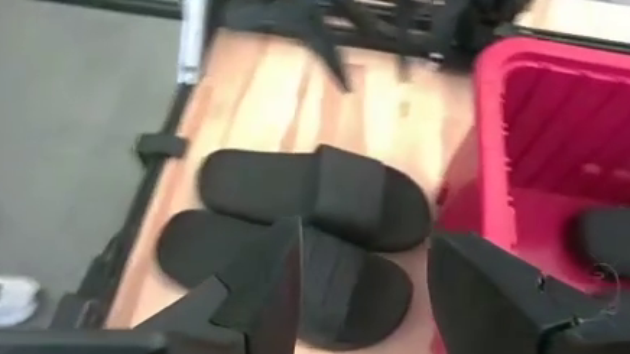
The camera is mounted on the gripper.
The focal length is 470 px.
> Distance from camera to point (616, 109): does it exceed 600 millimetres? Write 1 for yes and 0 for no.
0
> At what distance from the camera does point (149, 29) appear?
181.3 centimetres
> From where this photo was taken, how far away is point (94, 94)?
164.7 centimetres
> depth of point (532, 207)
53.7 centimetres
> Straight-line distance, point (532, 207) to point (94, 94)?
154.6 centimetres
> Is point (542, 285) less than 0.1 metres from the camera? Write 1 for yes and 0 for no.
1
